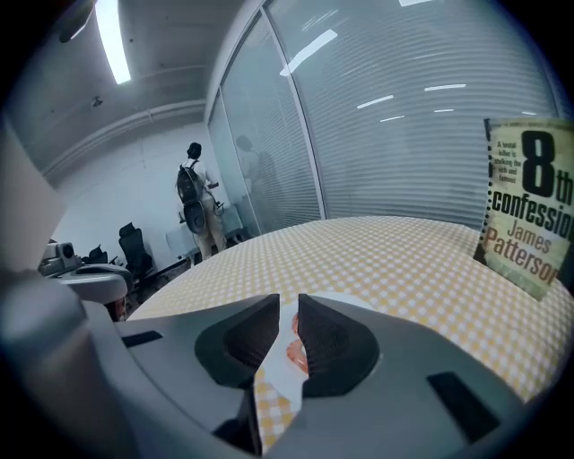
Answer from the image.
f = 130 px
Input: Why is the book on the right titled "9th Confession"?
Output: The title on the cover actually reads "8th Confession", not "9th Confession".
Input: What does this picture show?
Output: A gripper's two dark fingers reach over a table with a yellow and white checked cloth, with a white plate between them, a book standing to the right, and a person wearing a backpack in the room behind.
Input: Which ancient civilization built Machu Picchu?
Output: Machu Picchu was built by the Inca in the 15th century.
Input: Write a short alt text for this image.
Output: Wrist-camera view of a gripper over a checked tablecloth in an office with glass partitions.
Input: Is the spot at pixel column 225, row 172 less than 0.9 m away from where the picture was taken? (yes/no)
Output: no
